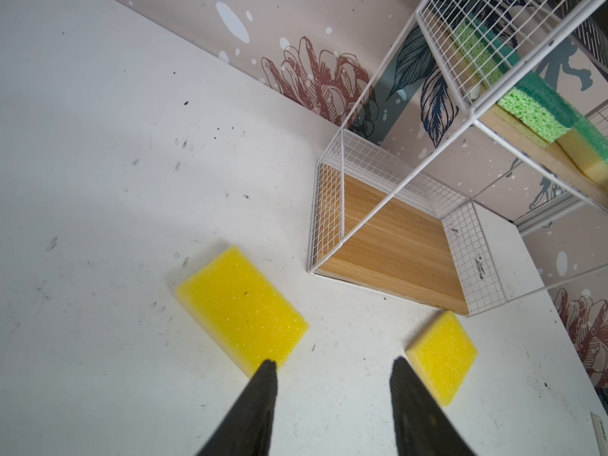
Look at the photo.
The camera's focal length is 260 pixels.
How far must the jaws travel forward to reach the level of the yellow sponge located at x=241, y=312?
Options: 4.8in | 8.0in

4.8in

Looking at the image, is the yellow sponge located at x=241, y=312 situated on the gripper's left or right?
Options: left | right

left

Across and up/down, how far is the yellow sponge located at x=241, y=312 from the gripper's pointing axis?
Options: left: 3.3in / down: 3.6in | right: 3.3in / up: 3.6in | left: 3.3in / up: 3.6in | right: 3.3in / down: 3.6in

left: 3.3in / down: 3.6in

